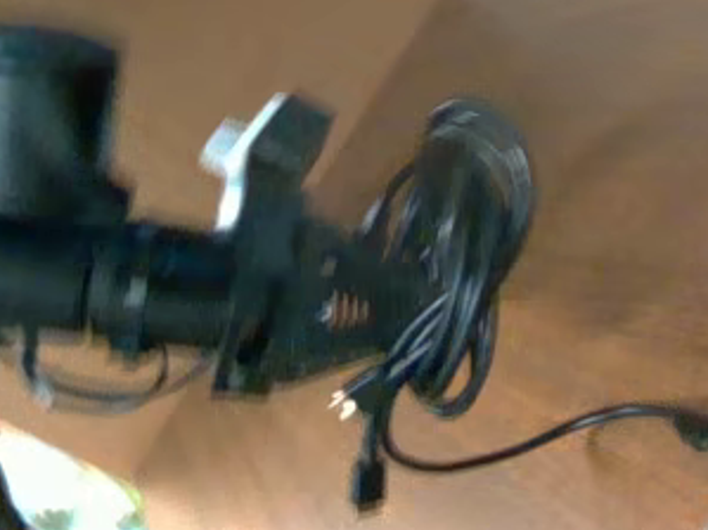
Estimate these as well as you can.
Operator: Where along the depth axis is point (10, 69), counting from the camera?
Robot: 266 millimetres
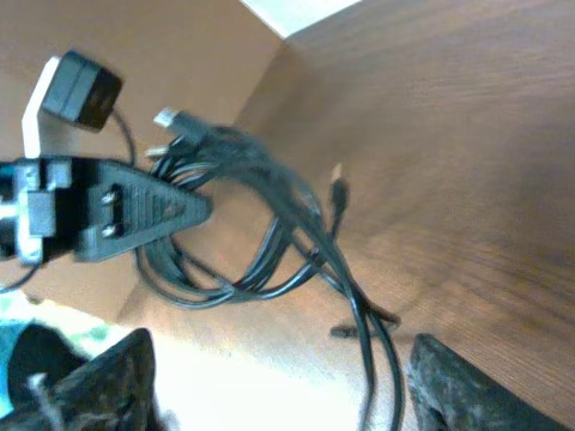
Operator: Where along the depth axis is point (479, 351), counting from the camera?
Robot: 242 millimetres
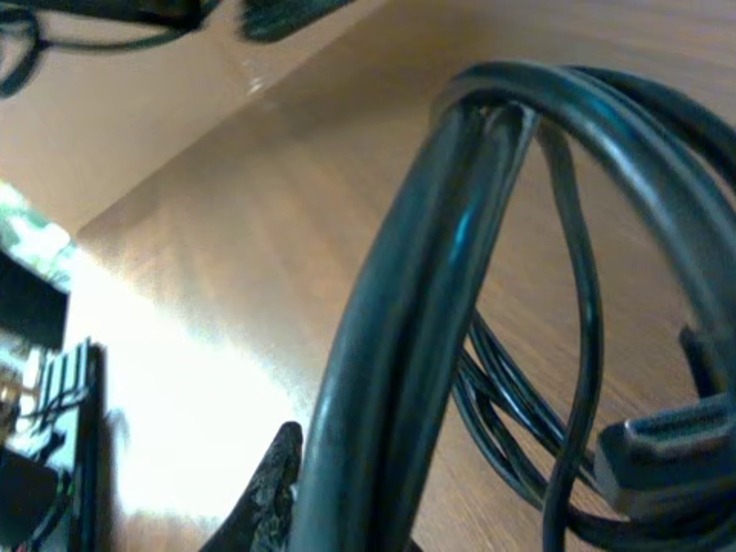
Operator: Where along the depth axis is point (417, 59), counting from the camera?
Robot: 632 millimetres
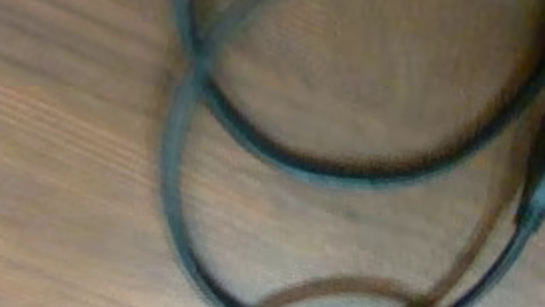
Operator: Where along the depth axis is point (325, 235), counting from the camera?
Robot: 229 millimetres
